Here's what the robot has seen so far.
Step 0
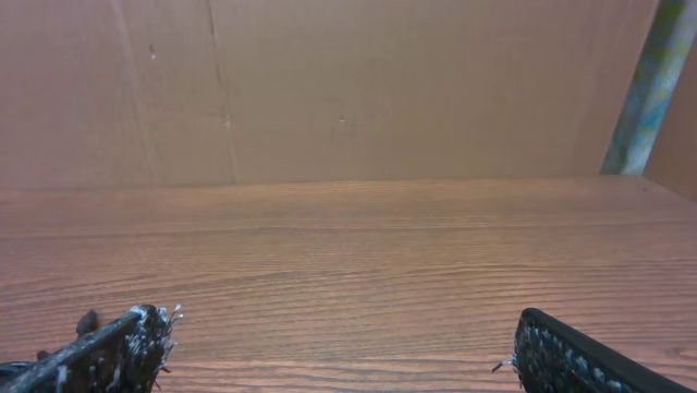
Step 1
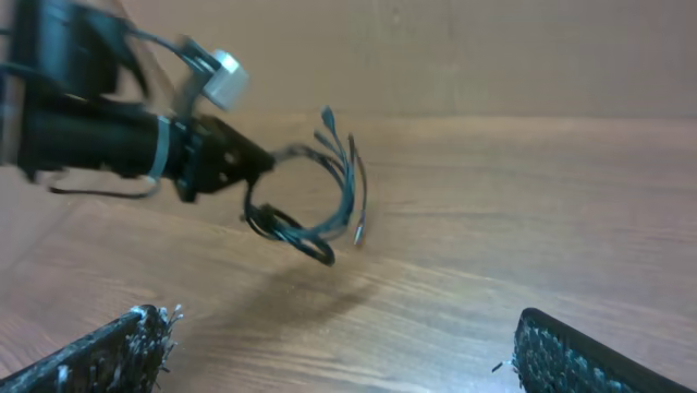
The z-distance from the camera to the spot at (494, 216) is 55.6 centimeters.
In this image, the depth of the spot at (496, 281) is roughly 48.4 centimeters.
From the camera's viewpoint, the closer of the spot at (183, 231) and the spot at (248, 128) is the spot at (183, 231).
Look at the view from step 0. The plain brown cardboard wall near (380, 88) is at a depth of 57.6 centimeters.
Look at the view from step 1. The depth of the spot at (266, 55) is 84.0 centimeters.
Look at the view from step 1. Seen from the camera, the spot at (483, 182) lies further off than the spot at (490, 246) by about 8.8 centimeters.
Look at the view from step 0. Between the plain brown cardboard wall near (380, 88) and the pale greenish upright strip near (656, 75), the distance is 45.7 centimeters.
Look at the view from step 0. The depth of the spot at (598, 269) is 40.1 centimeters.
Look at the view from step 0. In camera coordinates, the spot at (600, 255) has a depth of 42.4 centimeters.
